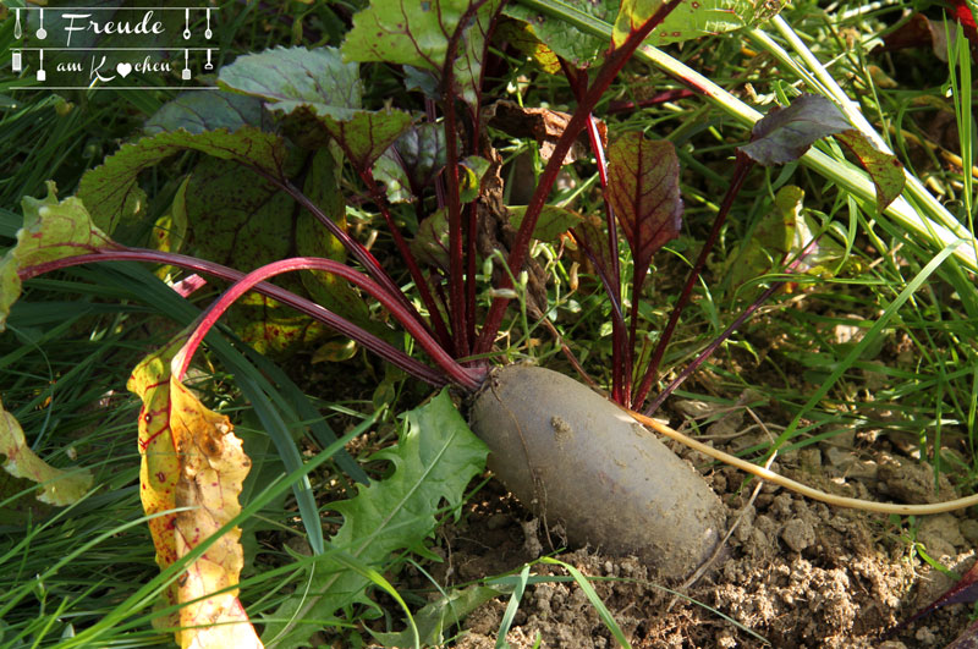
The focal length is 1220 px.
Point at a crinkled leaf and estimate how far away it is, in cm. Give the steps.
Pixel: (152, 150)
Edge pixels: (78, 194), (276, 136)
Size in pixels = √((276 - 78)² + (194 - 136)²) = 206 px
Physical size ≈ 10.3 cm
Depth = focal length · physical size / size in pixels = 1220 · 10.3 / 206 = 61.0 cm
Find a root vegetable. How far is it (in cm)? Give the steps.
Pixel: (595, 471)
Edge pixels: (483, 390), (710, 551)
Size in pixels = √((710 - 483)² + (551 - 390)²) = 278 px
Physical size ≈ 14.2 cm
Depth = focal length · physical size / size in pixels = 1220 · 14.2 / 278 = 62.3 cm
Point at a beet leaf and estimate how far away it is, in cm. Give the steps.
Pixel: (318, 99)
Edge pixels: (235, 60), (394, 141)
Size in pixels = √((394 - 235)² + (141 - 60)²) = 178 px
Physical size ≈ 8.4 cm
Depth = focal length · physical size / size in pixels = 1220 · 8.4 / 178 = 57.6 cm
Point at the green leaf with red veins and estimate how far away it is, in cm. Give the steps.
Pixel: (264, 238)
Edge pixels: (223, 160), (318, 336)
Size in pixels = √((318 - 223)² + (336 - 160)²) = 200 px
Physical size ≈ 10.9 cm
Depth = focal length · physical size / size in pixels = 1220 · 10.9 / 200 = 66.5 cm
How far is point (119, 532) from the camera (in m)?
0.608
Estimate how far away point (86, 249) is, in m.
0.572
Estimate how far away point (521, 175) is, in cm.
78.8
